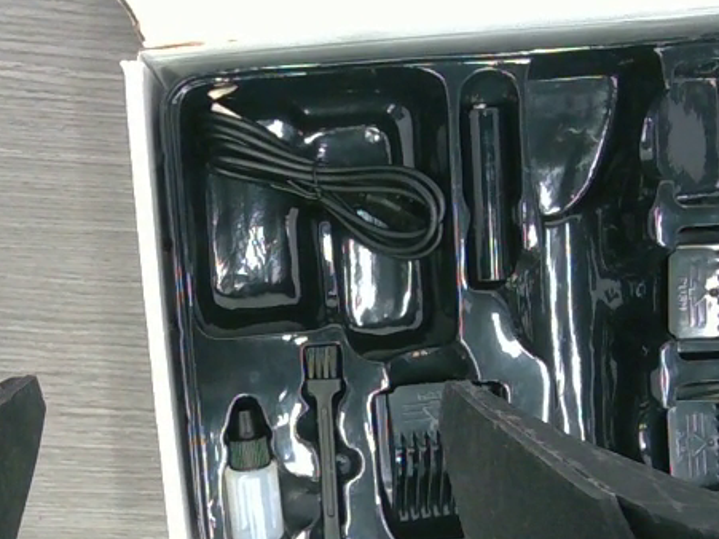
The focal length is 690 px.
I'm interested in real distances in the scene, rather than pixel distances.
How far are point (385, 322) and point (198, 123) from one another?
0.11 metres

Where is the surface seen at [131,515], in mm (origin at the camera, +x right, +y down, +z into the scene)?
(-105, 114, 300)

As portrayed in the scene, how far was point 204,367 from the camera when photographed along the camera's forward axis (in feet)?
0.82

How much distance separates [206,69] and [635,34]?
159 millimetres

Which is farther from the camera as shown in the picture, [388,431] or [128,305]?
[128,305]

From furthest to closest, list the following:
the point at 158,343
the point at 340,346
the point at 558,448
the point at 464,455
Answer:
1. the point at 340,346
2. the point at 158,343
3. the point at 464,455
4. the point at 558,448

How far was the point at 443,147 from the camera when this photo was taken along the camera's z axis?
267 millimetres

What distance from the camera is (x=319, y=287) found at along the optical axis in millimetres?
283

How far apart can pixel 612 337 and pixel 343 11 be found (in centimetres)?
17.1

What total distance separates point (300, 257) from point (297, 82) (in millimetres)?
70

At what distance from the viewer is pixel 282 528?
0.851ft

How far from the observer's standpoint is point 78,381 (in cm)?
29.4

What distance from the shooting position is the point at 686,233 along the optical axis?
0.942ft

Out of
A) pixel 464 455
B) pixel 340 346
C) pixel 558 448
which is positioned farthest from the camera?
pixel 340 346

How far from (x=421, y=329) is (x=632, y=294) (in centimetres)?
8.6

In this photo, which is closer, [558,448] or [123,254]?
[558,448]

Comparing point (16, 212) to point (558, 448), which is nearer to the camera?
point (558, 448)

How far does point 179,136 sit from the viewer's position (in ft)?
0.80

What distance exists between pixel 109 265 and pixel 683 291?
0.23 metres

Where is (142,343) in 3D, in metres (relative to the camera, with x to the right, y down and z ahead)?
(-0.098, 0.033, 0.298)

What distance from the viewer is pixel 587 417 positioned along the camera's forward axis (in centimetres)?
30.8

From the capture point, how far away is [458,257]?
268mm

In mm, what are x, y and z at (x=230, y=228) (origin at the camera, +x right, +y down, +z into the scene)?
(-55, -17, 288)
